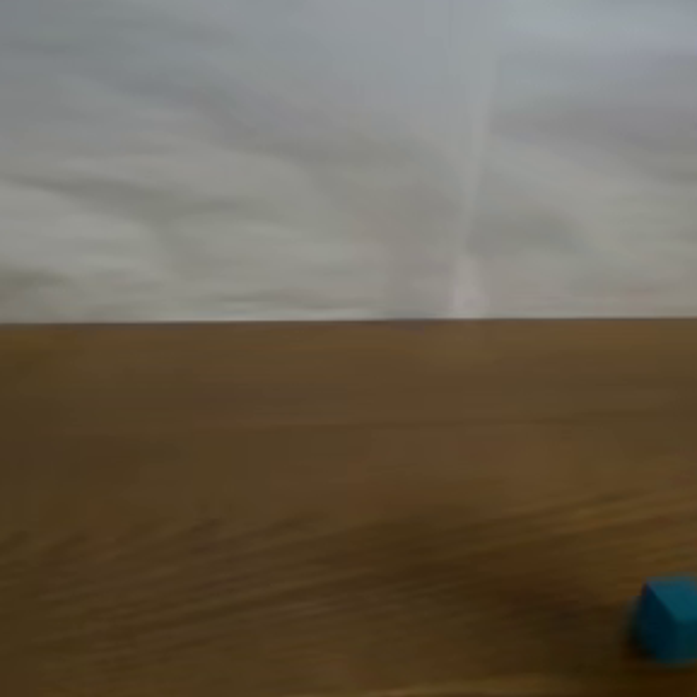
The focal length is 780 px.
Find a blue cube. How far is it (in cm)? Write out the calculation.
Pixel: (674, 618)
Endpoints: (676, 577), (676, 664)
Size in pixels = 664 - 577 = 87 px
True size ~ 3.8 cm
Distance = focal length * true size / size in pixels = 780 * 3.8 / 87 = 34.1 cm
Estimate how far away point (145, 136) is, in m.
0.55
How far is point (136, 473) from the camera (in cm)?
44.2
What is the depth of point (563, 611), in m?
0.37
